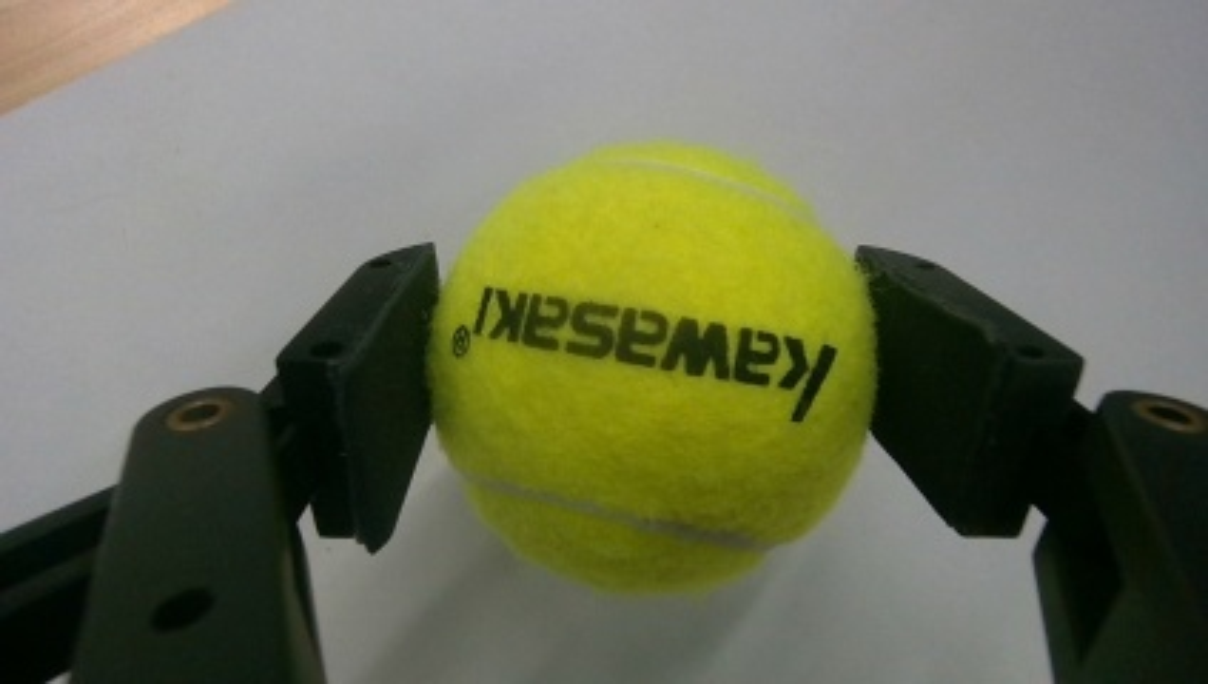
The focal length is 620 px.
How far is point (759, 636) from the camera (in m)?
0.13
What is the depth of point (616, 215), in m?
0.09
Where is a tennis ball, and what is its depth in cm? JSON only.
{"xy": [651, 349], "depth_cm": 8.1}
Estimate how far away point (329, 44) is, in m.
0.18
